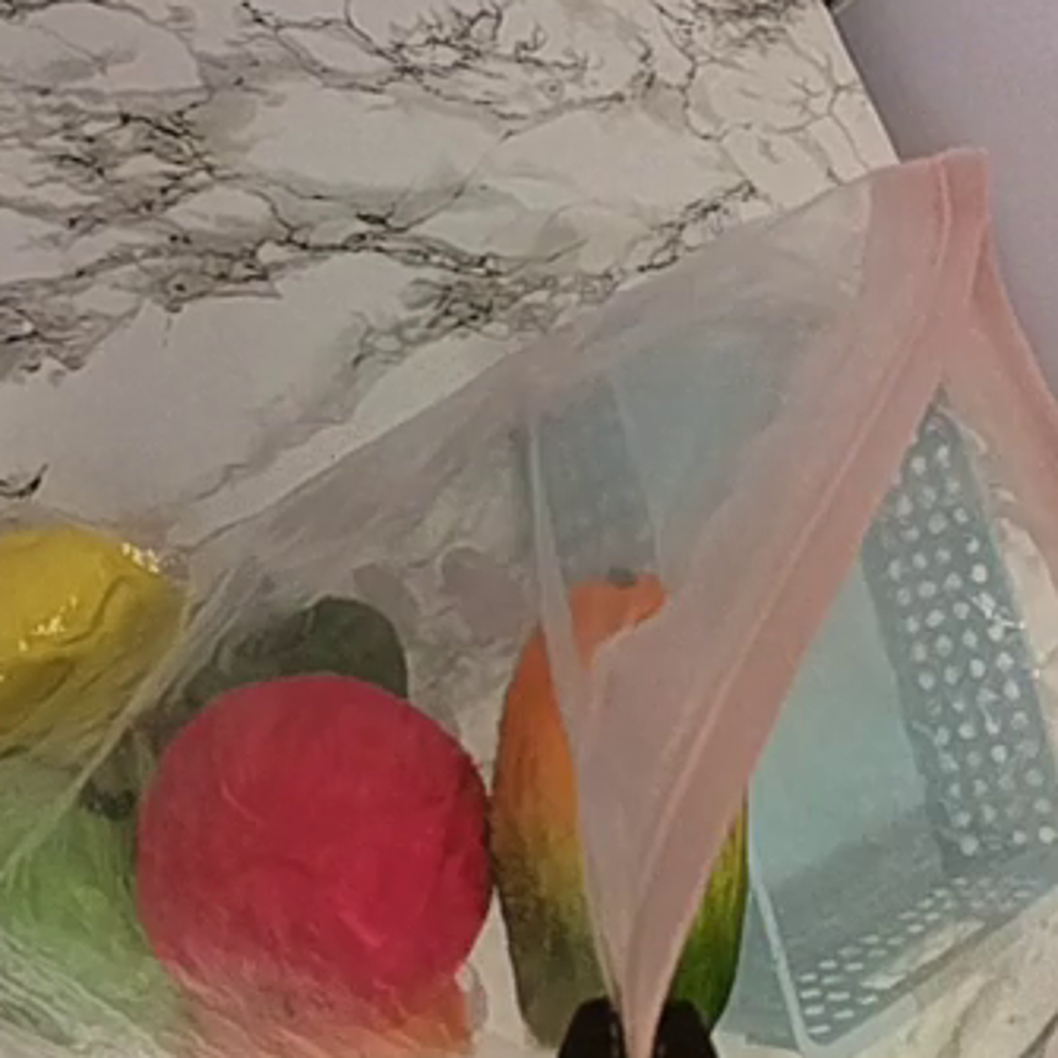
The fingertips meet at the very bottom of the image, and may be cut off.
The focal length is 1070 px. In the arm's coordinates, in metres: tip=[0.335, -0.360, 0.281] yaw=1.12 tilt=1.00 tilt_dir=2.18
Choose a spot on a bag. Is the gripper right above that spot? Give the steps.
Bag: at (213, 895)
Spot straight below the gripper: (251, 964)
Error right in the image: about -0.007 m
Error up in the image: about 0.013 m
Image right, in the arm's axes = (cos(yaw), sin(yaw)) = (cos(1.12), sin(1.12)) = (0.436, 0.900)
Image up, in the arm's axes = (-sin(yaw), cos(yaw)) = (-0.900, 0.436)
Move = error right * image right + error up * image up = -0.007 * (0.436, 0.900) + 0.013 * (-0.900, 0.436) = (-0.015, -0.001) m
Target = tip + move = (0.335, -0.360) + (-0.015, -0.001) = (0.320, -0.361) m
Distance to move = sqrt((-0.015)^2 + (-0.001)^2) = 0.015 m
Lined up (within 0.02 m)? 0.015 < 0.02, so yes
